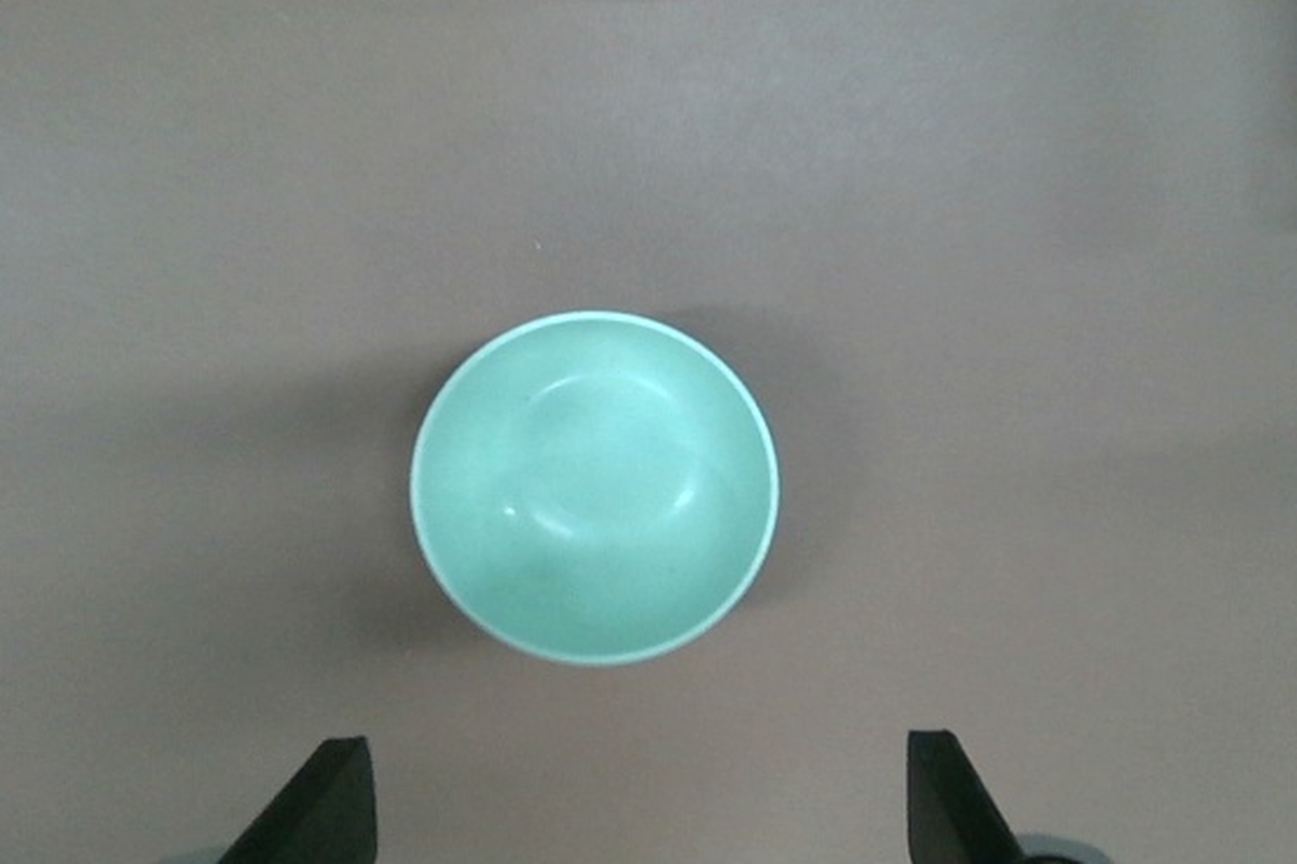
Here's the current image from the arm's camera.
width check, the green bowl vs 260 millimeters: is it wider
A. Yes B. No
B. No
